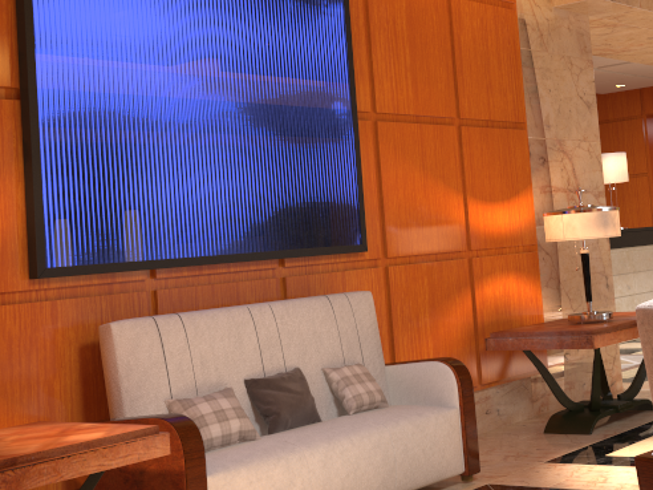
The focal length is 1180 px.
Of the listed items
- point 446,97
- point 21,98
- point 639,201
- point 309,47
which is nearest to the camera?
point 21,98

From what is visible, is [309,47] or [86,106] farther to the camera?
[309,47]

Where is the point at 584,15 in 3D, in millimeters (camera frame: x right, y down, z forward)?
(1888, -1681, 8401)

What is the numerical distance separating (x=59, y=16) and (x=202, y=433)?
1.78 meters

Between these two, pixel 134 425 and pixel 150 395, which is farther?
pixel 150 395

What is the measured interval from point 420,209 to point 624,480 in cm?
202

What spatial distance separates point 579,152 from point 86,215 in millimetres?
4291

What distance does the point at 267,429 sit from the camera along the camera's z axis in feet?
17.1

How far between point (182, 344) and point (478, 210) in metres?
2.69

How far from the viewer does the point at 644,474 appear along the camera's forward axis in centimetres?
291

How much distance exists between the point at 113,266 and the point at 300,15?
1.73m

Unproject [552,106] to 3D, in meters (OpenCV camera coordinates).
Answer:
(1.56, -0.95, 7.97)

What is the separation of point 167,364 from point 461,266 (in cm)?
252

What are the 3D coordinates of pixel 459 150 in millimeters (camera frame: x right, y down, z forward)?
(805, -568, 7065)

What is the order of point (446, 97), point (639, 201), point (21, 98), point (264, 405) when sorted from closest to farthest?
1. point (21, 98)
2. point (264, 405)
3. point (446, 97)
4. point (639, 201)

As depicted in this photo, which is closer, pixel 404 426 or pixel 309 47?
pixel 404 426

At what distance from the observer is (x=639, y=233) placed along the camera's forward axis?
12022mm

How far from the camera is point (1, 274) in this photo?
4715 mm

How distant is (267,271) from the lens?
5.80m

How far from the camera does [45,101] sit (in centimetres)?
483

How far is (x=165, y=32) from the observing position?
209 inches

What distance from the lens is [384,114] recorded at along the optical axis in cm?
655

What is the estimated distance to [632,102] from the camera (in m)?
15.7
